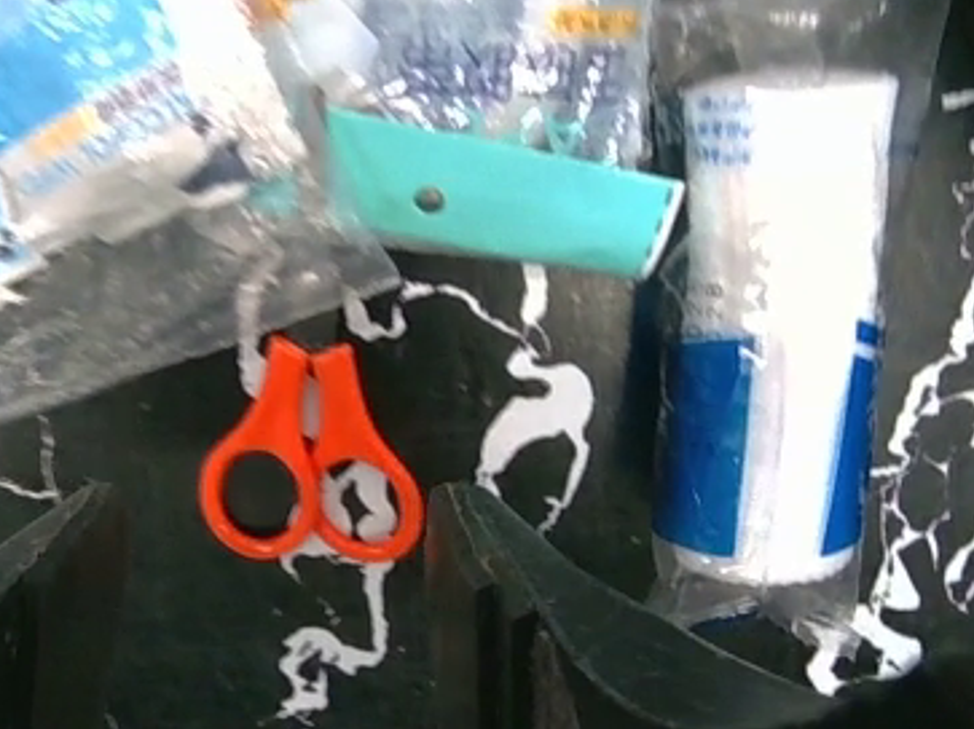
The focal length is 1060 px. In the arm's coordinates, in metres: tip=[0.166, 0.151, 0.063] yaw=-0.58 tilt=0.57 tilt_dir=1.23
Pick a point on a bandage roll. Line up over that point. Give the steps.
Bandage roll: pixel (774, 363)
Where the gripper would land: (317, 397)
Error right in the image: about 0.073 m
Error up in the image: about 0.017 m
Image right, in the arm's axes = (cos(yaw), sin(yaw)) = (cos(-0.58), sin(-0.58)) = (0.836, -0.548)
Image up, in the arm's axes = (-sin(yaw), cos(yaw)) = (0.548, 0.836)
Move = error right * image right + error up * image up = 0.073 * (0.836, -0.548) + 0.017 * (0.548, 0.836) = (0.070, -0.026) m
Goal = tip + move = (0.166, 0.151) + (0.070, -0.026) = (0.236, 0.125) m
Length of the move = sqrt(0.070^2 + (-0.026)^2) = 0.075 m
Lined up already (within 0.02 m)? 0.075 >= 0.02, so no
